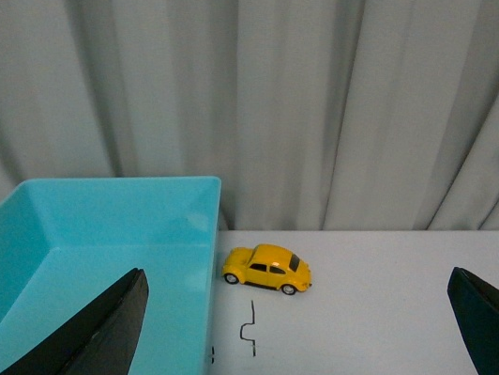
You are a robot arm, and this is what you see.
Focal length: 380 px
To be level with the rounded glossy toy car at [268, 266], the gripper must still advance 24.8 cm.
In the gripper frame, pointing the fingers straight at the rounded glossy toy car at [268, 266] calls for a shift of 0.3 cm to the right and 21.5 cm down.
